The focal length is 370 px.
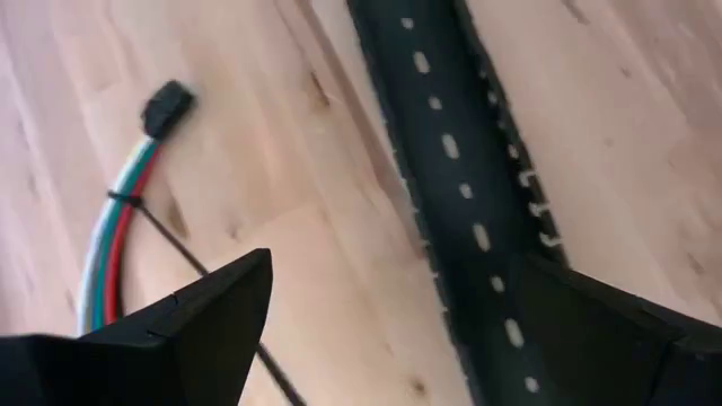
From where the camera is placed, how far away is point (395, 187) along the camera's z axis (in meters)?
0.200

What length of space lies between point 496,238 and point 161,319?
0.159 metres

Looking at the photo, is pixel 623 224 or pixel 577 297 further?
pixel 623 224

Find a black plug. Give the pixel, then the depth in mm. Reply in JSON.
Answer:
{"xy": [167, 108], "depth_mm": 224}

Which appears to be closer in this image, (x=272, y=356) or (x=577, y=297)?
(x=577, y=297)

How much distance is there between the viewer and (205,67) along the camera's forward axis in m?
0.235

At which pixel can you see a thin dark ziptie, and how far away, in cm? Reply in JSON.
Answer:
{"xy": [186, 248], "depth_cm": 22.6}

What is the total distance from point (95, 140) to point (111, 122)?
0.017 metres

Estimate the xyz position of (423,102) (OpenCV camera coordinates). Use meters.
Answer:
(0.033, -0.057, 0.200)

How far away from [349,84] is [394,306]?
5.02 inches

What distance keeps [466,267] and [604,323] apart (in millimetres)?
117

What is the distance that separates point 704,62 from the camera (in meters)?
0.172

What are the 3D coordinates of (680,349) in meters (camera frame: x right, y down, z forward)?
(0.050, 0.022, 0.057)

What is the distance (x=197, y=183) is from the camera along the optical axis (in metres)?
0.228

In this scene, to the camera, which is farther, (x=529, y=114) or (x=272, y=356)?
(x=272, y=356)

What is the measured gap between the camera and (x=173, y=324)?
0.062 m

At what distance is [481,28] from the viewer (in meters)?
0.197

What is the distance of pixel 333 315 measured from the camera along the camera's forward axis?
0.662ft

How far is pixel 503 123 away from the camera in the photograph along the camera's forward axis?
0.187 metres
